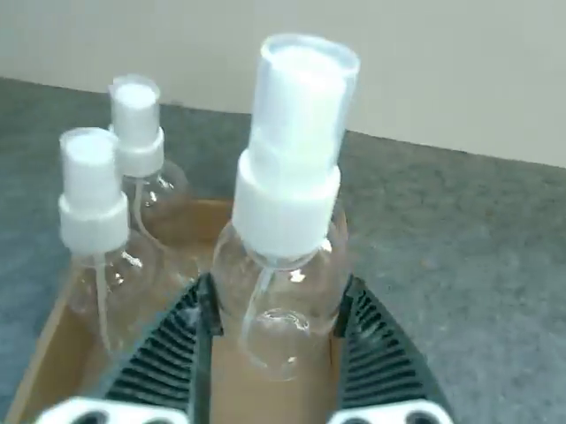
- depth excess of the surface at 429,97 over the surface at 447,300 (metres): 0.07
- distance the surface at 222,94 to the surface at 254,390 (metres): 0.26
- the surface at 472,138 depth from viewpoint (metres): 0.36
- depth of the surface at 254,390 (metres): 0.22
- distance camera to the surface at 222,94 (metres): 0.37
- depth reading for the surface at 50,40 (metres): 0.36
